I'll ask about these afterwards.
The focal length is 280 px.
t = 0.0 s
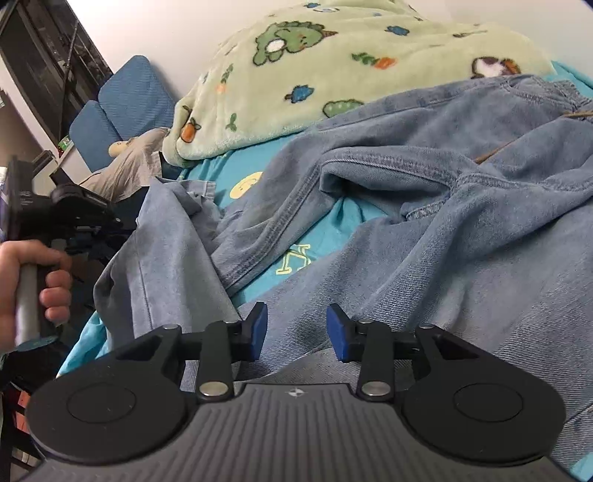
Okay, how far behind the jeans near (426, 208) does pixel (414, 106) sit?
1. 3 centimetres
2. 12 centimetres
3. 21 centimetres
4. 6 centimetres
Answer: 2.
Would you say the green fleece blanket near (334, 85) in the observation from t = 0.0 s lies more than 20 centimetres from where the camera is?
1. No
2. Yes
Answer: 2.
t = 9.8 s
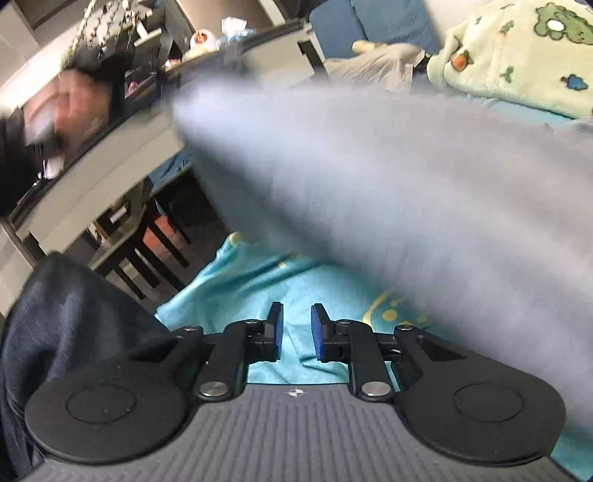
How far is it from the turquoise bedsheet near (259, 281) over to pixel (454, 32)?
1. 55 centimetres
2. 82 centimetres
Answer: 2.
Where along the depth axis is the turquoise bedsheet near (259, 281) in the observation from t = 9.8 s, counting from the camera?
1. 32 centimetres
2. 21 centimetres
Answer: 1.
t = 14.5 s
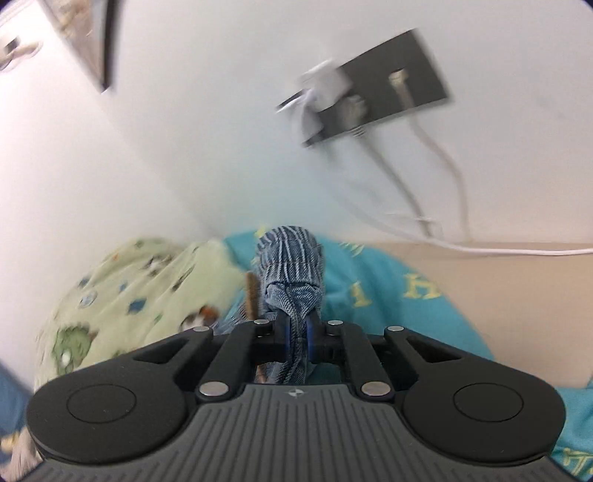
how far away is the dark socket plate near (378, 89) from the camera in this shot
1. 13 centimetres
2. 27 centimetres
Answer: 2.
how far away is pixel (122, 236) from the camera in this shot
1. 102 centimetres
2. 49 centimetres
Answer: 1.
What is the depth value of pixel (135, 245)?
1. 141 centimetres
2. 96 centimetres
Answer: 2.
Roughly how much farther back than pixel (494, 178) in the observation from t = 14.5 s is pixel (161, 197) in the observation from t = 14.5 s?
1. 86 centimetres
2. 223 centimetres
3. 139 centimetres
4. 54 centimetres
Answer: 1.
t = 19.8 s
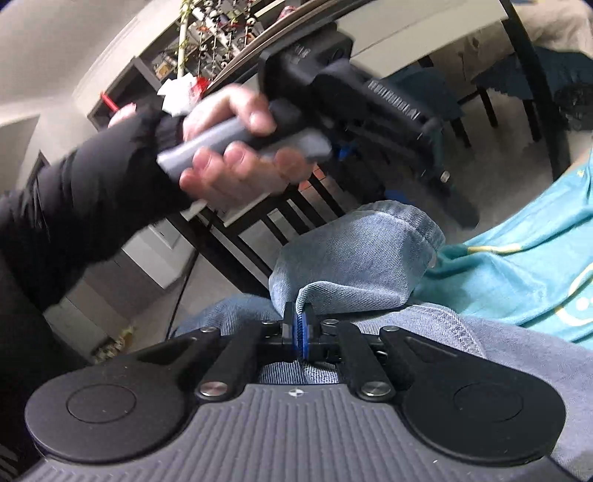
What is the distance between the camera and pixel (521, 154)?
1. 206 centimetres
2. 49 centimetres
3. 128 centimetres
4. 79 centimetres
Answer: 4.
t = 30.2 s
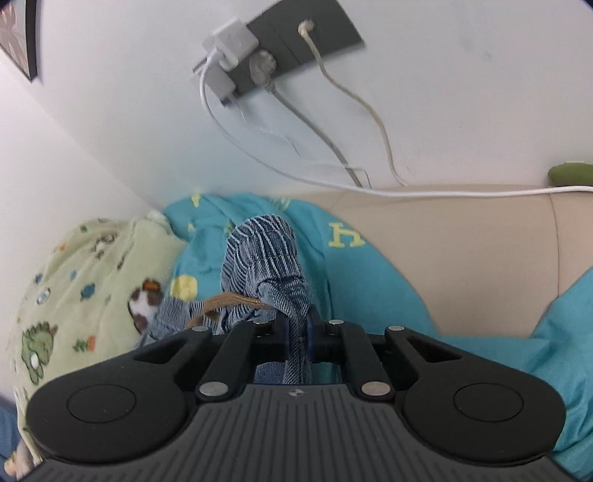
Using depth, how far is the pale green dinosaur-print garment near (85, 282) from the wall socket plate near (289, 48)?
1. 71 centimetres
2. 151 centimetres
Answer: 1.
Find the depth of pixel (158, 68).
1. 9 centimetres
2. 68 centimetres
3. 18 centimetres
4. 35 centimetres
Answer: 4.
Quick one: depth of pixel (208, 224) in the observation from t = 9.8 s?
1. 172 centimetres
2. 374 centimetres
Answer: 1.
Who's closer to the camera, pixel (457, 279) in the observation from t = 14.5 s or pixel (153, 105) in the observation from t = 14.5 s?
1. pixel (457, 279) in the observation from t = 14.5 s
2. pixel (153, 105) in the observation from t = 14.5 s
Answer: 1.
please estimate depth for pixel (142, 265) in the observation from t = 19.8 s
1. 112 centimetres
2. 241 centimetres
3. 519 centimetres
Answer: 2.
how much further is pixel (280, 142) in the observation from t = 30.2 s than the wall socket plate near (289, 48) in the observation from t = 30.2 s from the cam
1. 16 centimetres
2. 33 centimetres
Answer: 1.
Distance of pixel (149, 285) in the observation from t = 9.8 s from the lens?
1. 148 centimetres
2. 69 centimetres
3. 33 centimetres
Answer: 1.
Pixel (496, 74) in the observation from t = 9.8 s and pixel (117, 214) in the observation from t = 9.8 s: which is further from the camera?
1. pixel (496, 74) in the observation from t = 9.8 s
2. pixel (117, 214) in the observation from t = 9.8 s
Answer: 2.
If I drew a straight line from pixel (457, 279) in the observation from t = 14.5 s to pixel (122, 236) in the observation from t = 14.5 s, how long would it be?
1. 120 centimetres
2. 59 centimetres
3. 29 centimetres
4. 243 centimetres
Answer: 1.
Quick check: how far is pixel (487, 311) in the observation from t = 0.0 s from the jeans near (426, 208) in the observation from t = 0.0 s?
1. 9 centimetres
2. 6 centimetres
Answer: 1.
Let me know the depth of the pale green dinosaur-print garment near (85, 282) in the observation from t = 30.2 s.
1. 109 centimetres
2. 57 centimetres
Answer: 2.
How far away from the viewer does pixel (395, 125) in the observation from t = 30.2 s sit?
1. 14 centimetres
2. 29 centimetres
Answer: 2.
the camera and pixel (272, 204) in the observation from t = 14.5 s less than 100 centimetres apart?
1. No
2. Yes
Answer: 2.
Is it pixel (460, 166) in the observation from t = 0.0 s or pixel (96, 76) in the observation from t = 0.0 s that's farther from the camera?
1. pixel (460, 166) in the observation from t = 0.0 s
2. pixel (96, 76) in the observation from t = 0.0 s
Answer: 2.
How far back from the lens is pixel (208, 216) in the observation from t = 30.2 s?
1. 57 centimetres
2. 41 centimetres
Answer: 1.
